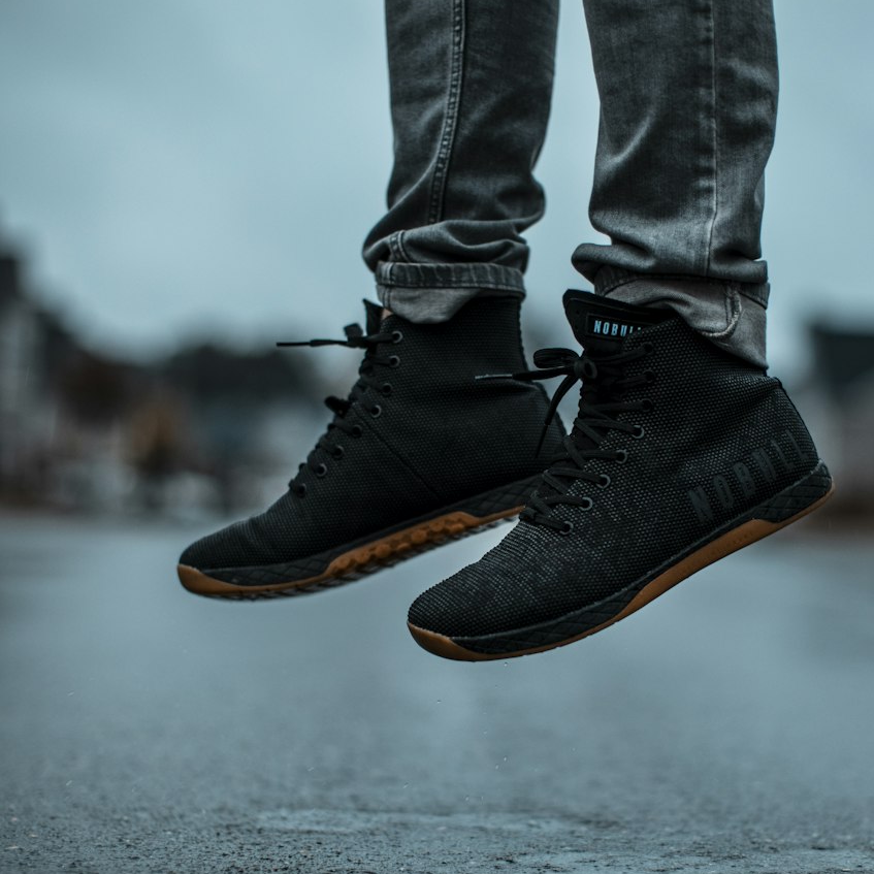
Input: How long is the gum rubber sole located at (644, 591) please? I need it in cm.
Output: Approx. 28.3 cm.
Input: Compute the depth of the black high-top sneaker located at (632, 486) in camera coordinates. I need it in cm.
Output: Approx. 141.2 cm.
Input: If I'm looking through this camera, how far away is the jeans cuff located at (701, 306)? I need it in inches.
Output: Approx. 54.8 in.
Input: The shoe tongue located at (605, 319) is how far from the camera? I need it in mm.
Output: Approx. 1407 mm.
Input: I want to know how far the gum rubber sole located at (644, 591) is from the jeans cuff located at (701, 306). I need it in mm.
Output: Approx. 186 mm.
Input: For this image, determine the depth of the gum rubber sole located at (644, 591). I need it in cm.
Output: Approx. 139.5 cm.
